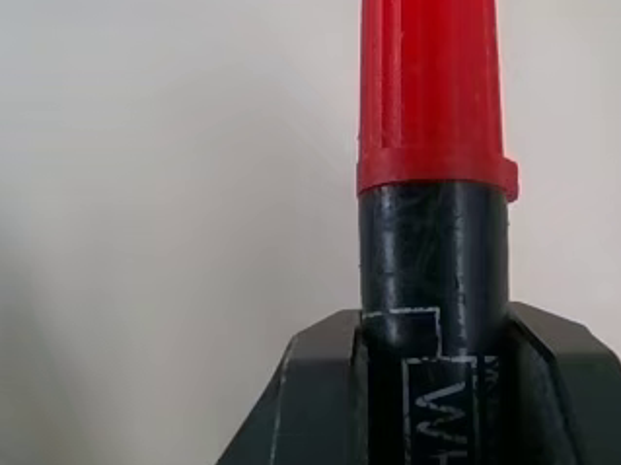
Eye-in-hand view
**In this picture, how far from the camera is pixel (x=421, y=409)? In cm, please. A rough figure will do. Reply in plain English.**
In camera coordinates, pixel (x=421, y=409) has a depth of 8 cm.

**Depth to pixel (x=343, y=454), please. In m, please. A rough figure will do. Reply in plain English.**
Relative to the camera, pixel (x=343, y=454) sits at a depth of 0.06 m.

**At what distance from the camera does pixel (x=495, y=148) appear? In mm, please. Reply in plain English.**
Along the camera's viewing axis, pixel (x=495, y=148) is 90 mm out.

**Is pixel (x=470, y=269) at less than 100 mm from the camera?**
yes

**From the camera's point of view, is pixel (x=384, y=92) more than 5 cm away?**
yes

